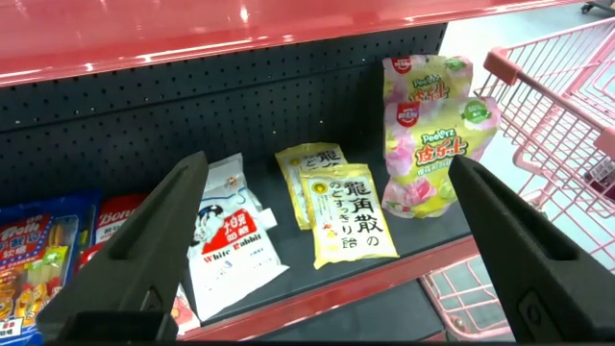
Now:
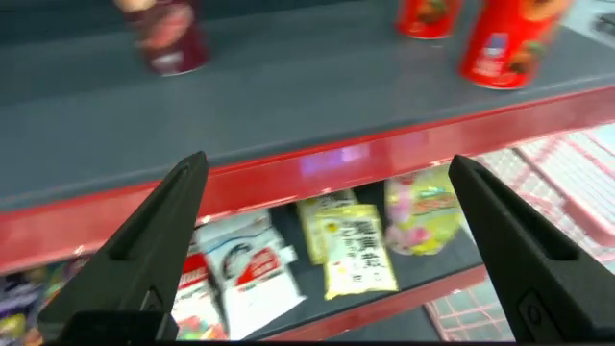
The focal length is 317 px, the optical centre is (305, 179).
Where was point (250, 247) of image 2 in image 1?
[221, 209]
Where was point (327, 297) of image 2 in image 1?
[316, 265]
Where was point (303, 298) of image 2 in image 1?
[284, 268]
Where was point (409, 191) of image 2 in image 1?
[411, 135]
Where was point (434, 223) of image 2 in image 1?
[440, 176]
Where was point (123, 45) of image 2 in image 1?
out of view
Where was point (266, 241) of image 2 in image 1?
[241, 203]
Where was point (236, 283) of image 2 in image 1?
[204, 250]
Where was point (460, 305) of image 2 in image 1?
[461, 282]
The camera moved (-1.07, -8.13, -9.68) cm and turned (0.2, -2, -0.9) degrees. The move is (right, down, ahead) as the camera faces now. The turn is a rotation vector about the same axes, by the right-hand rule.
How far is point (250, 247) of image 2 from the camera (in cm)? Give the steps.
In image 1: (221, 209)
Lens distortion: small
Without the rotation = (221, 209) rotated by (-0.2, 2, 0.9) degrees = (232, 209)
Shift in y = 209 − 247 = -38 px
Pixels from centre = 209 − 179 = 30 px
Depth = (focal length × move down − pixels from centre × move ahead) / shift = (317 × (-8.13) − 30 × (-9.68)) / (-38) = (-2577.21 − (-290.4)) / (-38) = -2286.81 / (-38) = 60.2 cm
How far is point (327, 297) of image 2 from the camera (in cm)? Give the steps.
In image 1: (316, 265)
Lens distortion: small
Without the rotation = (316, 265) rotated by (-0.2, 2, 0.9) degrees = (326, 267)
Shift in y = 267 − 297 = -30 px
Pixels from centre = 267 − 179 = 88 px
Depth = (focal length × move down − pixels from centre × move ahead) / shift = (317 × (-8.13) − 88 × (-9.68)) / (-30) = (-2577.21 − (-851.84)) / (-30) = -1725.37 / (-30) = 57.5 cm
